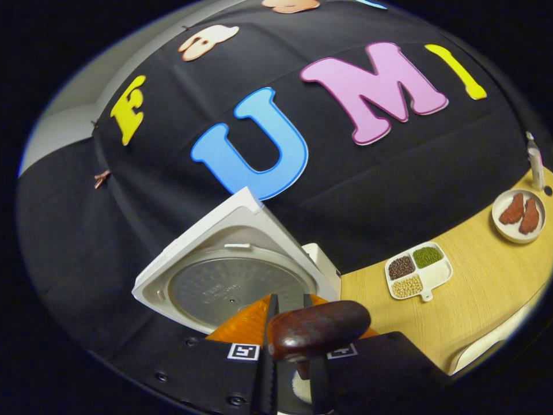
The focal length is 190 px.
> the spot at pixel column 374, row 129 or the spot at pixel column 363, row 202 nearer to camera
It's the spot at pixel column 374, row 129.
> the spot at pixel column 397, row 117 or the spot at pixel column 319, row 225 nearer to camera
It's the spot at pixel column 397, row 117.
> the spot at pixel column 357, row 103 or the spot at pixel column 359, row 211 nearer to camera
It's the spot at pixel column 357, row 103.
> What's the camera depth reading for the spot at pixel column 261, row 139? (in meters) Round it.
0.47 m or so.
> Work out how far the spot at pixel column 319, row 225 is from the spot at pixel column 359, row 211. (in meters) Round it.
The distance is about 0.13 m.
